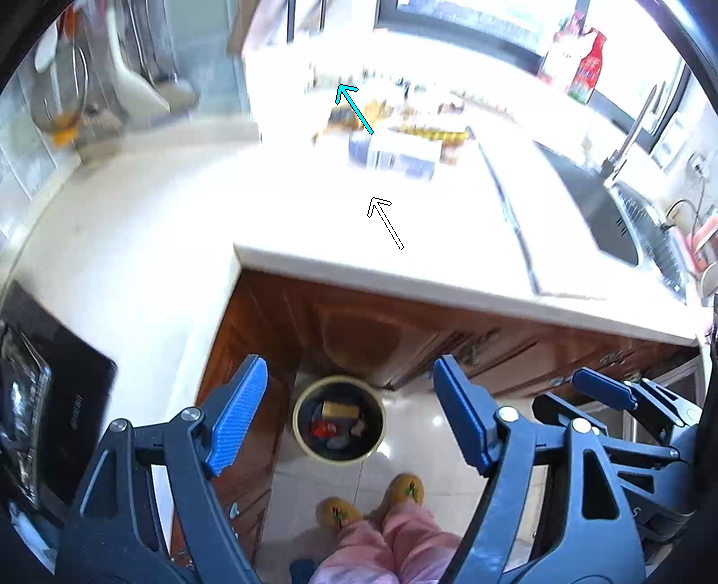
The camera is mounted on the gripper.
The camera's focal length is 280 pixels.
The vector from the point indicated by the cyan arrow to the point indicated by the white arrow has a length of forty-two centimetres.
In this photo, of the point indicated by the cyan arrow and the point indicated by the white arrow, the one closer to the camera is the point indicated by the white arrow.
